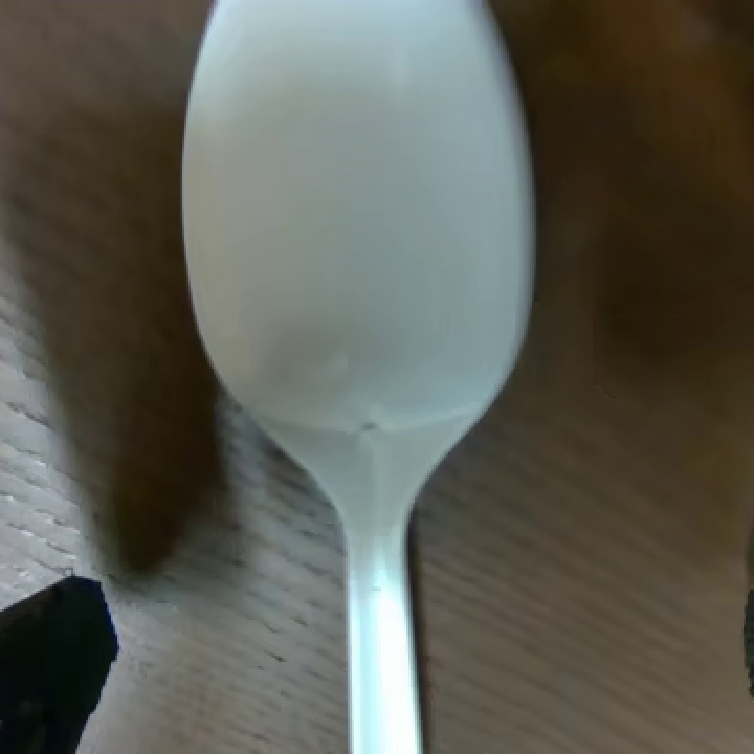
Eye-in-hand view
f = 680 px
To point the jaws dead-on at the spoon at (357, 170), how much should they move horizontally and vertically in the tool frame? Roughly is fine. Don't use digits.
one centimetre left; six centimetres up
